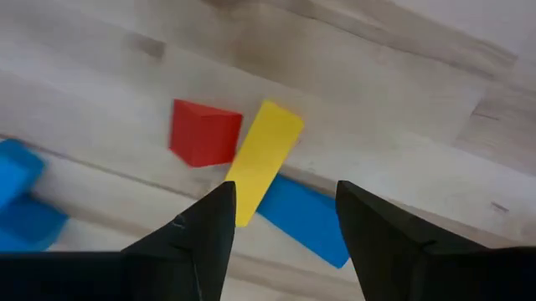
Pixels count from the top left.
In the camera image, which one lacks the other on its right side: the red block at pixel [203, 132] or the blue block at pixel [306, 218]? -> the blue block
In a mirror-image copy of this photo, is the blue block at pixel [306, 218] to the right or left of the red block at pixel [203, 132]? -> left
